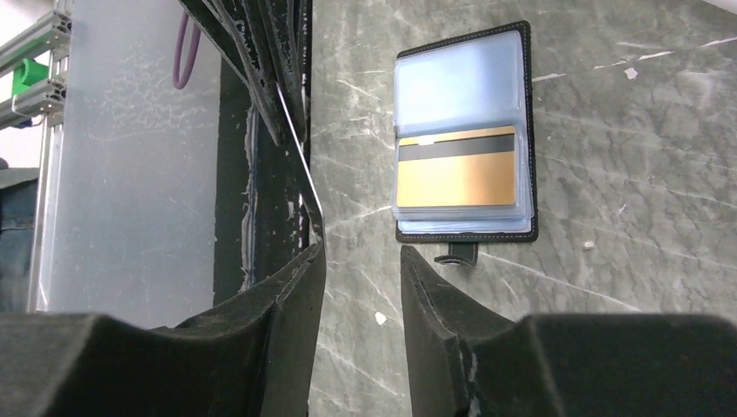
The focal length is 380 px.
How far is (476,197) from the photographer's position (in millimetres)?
258

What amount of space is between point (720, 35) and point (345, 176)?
0.265 metres

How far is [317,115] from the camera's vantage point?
1.167 feet

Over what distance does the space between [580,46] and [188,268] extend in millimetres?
423

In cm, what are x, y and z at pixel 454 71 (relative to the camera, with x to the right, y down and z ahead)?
(5.8, -9.9, 27.6)

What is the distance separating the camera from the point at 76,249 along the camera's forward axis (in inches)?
21.64

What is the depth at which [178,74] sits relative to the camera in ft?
1.528

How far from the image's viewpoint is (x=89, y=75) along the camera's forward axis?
58.4 centimetres

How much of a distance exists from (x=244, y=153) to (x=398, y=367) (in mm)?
256

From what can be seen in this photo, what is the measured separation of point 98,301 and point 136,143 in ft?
0.719

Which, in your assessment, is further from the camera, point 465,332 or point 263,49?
point 263,49

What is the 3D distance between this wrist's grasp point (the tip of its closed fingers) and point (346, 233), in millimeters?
179

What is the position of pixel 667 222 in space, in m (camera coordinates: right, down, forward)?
(0.172, 0.009, 0.220)

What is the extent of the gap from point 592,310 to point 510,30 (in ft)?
0.631

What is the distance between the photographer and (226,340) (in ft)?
0.178

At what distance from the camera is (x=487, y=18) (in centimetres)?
28.5

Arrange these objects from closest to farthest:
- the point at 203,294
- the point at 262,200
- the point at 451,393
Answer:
the point at 451,393 → the point at 262,200 → the point at 203,294

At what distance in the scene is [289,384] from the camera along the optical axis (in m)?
0.090

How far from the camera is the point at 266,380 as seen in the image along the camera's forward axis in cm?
7.1

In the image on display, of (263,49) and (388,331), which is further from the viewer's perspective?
(388,331)

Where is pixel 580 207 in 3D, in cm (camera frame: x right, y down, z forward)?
(13.3, 0.0, 24.3)

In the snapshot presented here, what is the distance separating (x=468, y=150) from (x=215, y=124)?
0.961 feet

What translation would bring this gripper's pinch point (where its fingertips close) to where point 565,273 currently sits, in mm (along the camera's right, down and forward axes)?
(129, 24, 94)

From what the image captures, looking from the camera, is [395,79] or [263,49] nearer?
[263,49]

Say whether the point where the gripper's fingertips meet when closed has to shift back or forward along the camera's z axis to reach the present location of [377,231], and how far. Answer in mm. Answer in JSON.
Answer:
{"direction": "forward", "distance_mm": 163}

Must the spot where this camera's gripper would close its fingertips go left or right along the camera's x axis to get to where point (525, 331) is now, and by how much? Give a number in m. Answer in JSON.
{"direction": "right", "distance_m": 0.019}

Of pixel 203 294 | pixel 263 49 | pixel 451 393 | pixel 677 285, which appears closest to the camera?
pixel 451 393
